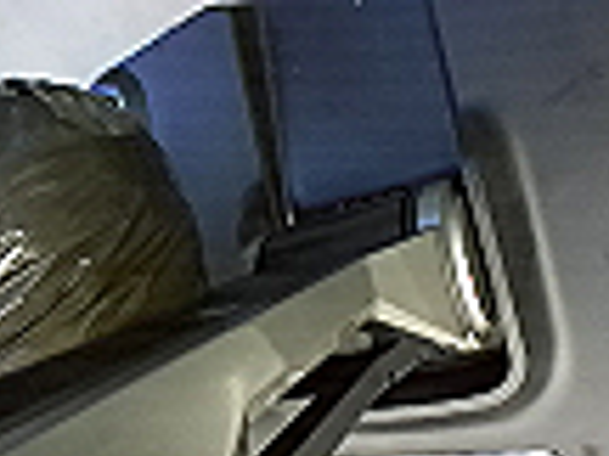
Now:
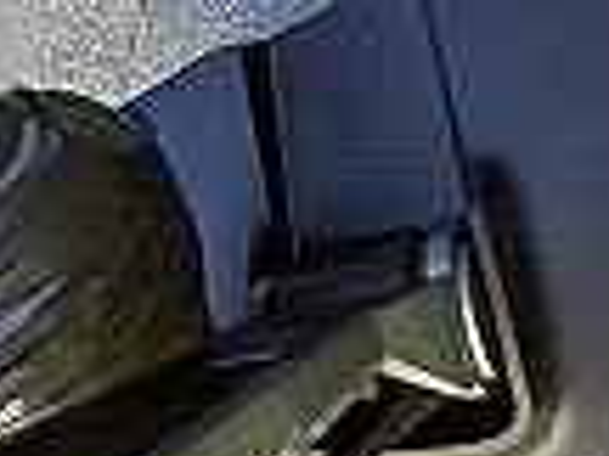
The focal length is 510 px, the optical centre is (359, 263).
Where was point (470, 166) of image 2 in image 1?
[464, 120]
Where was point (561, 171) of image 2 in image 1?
[554, 123]
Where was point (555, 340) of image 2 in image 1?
[549, 293]
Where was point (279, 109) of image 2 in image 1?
[268, 70]
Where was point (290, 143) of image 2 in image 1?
[281, 105]
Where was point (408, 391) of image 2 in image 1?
[403, 339]
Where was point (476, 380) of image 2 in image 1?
[470, 329]
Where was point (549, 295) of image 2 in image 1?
[543, 248]
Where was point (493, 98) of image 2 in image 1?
[485, 50]
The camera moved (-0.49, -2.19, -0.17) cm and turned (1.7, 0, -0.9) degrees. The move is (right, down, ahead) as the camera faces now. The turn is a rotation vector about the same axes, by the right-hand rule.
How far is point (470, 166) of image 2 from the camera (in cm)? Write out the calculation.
Match in image 1: (464, 120)
Lens distortion: small
With the camera's turn undone = (464, 120) rotated by (-1.7, 0, 0.9) degrees = (465, 138)
Shift in y = 138 - 166 = -28 px
Pixels from centre = 138 - 263 = -125 px
Depth = (focal length · move down - pixels from centre · move ahead) / shift = (510 · (-2.19) - (-125) · (-0.17)) / (-28) = (-1116.9 - 21.25) / (-28) = -1138.15 / (-28) = 40.6 cm
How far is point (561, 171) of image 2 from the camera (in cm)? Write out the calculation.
Match in image 1: (554, 123)
Lens distortion: small
With the camera's turn undone = (554, 123) rotated by (-1.7, 0, 0.9) degrees = (555, 142)
Shift in y = 142 - 171 = -29 px
Pixels from centre = 142 - 263 = -121 px
Depth = (focal length · move down - pixels from centre · move ahead) / shift = (510 · (-2.19) - (-121) · (-0.17)) / (-29) = (-1116.9 - 20.57) / (-29) = -1137.47 / (-29) = 39.2 cm
